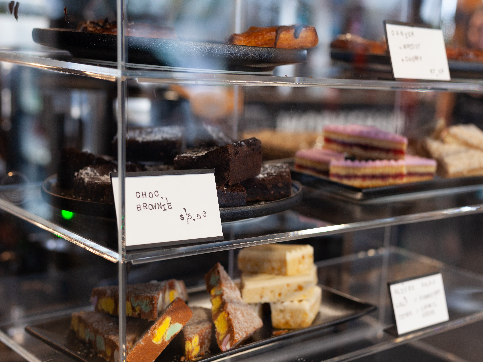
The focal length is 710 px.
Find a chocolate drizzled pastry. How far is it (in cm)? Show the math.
Location: (130, 29)
Endpoints: (77, 25), (176, 33)
Apparent span = sqrt((176 - 77)^2 + (33 - 25)^2) = 99 px
True span ≈ 9.6 cm
Depth = focal length * true span / apparent span = 710 * 9.6 / 99 = 68.8 cm
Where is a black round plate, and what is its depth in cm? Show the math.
Location: (169, 51)
Endpoints: (34, 39), (304, 61)
Apparent span = sqrt((304 - 34)^2 + (61 - 39)^2) = 271 px
True span ≈ 25.2 cm
Depth = focal length * true span / apparent span = 710 * 25.2 / 271 = 66.0 cm
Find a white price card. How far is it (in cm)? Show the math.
Location: (169, 208)
Endpoints: (116, 206), (219, 209)
Apparent span = sqrt((219 - 116)^2 + (209 - 206)^2) = 103 px
True span ≈ 8.8 cm
Depth = focal length * true span / apparent span = 710 * 8.8 / 103 = 60.7 cm
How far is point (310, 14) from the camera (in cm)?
93.3
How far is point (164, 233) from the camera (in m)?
0.61
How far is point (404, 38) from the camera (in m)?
0.77
